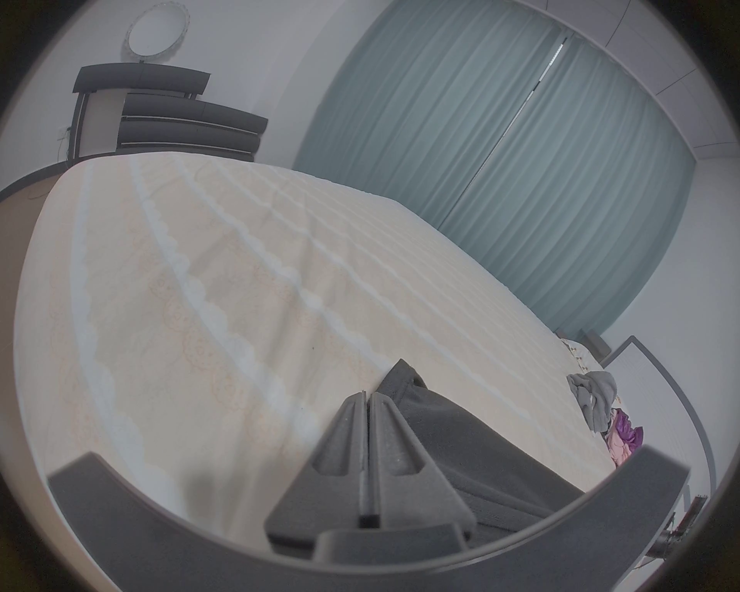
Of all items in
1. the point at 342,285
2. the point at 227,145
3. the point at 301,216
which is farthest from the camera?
the point at 227,145

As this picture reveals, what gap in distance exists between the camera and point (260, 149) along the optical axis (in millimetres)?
1436

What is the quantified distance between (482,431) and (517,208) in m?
1.603

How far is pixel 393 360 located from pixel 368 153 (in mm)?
1837

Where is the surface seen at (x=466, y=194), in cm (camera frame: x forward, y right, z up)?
(128.9, 71.9, 74.9)

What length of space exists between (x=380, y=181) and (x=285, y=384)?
69.30 inches

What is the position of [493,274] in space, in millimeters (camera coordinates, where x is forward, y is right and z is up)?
(1385, 955, 166)

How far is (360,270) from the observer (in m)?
0.249

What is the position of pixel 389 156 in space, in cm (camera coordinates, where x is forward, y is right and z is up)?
(143.2, 16.2, 114.5)

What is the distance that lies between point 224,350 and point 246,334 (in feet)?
0.059

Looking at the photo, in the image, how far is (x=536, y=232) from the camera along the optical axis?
3.759 feet

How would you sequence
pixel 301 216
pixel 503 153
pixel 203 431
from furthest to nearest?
pixel 503 153, pixel 301 216, pixel 203 431

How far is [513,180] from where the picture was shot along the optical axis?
110.3 centimetres

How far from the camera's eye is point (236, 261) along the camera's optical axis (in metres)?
0.149

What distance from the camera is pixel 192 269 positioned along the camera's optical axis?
118mm

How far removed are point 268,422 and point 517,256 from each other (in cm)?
168.8

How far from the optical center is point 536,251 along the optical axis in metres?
1.188

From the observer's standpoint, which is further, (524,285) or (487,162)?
(524,285)

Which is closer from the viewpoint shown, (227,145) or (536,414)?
(536,414)

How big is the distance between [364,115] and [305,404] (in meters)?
2.063

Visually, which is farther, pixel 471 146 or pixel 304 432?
pixel 471 146

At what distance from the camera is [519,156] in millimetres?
1019

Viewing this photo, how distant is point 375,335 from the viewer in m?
0.176
